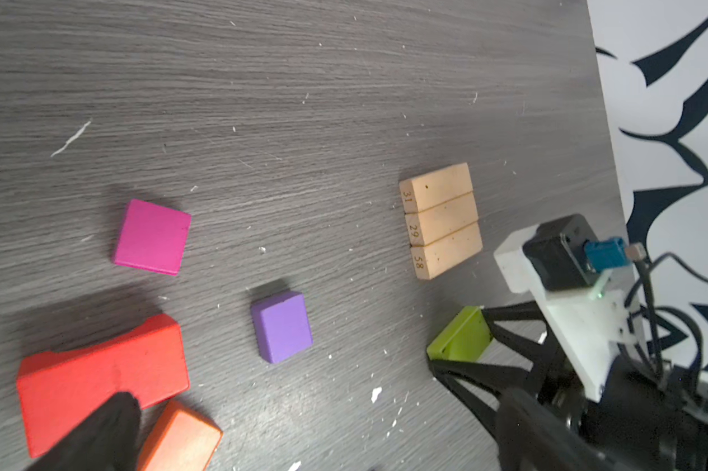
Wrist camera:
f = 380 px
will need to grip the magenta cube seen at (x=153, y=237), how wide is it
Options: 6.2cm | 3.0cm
3.0cm
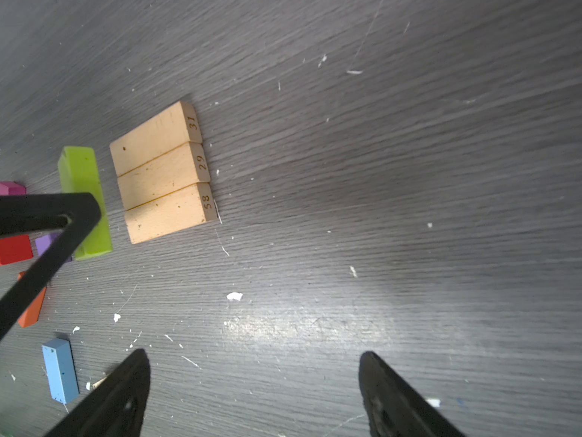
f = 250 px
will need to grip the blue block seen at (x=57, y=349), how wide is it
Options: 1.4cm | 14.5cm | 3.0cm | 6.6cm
3.0cm
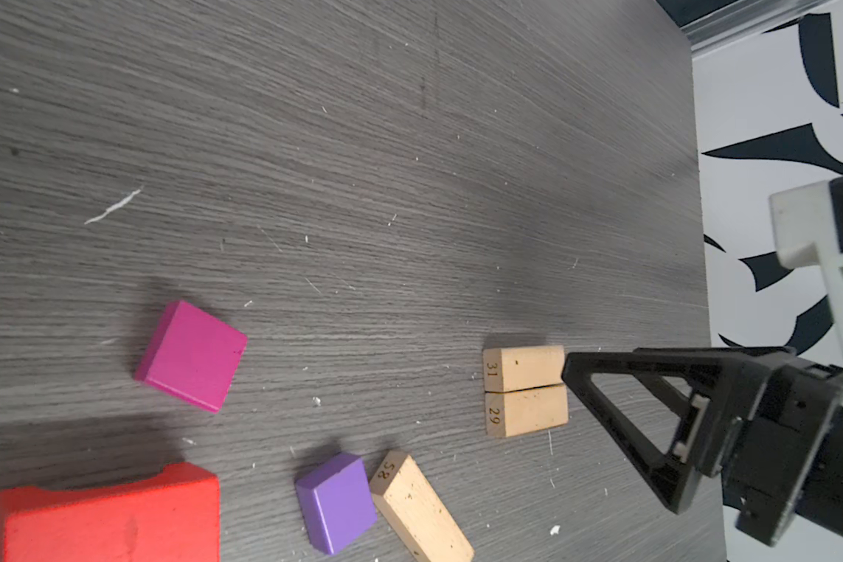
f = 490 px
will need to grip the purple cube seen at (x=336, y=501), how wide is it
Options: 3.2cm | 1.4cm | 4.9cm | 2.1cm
3.2cm
